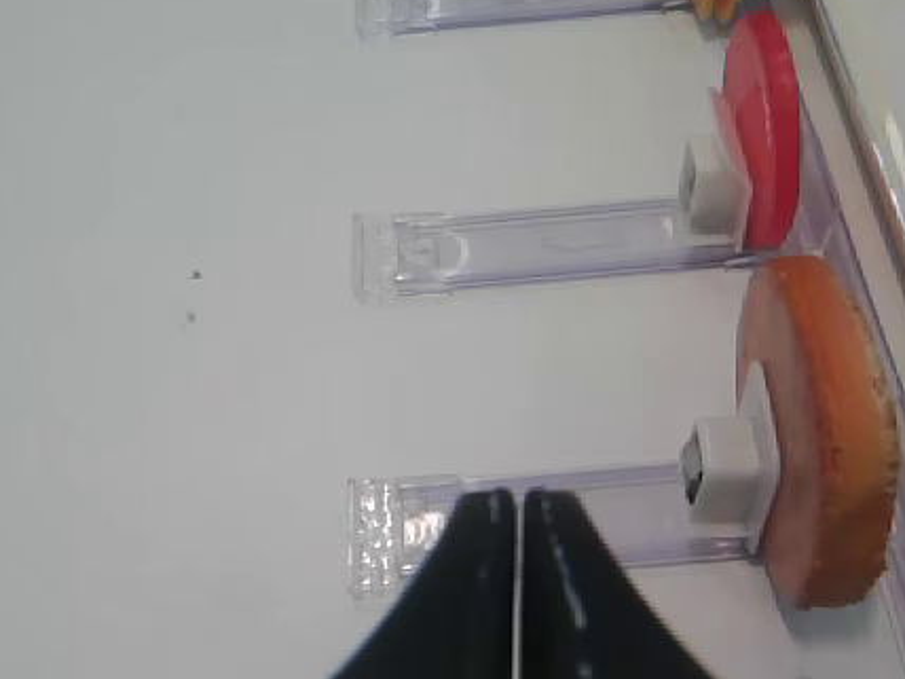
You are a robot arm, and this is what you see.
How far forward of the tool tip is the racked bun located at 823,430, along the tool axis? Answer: 12.0 centimeters
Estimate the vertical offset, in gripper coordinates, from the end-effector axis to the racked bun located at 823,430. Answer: down: 5.3 centimeters
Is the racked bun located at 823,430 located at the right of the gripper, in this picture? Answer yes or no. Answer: yes
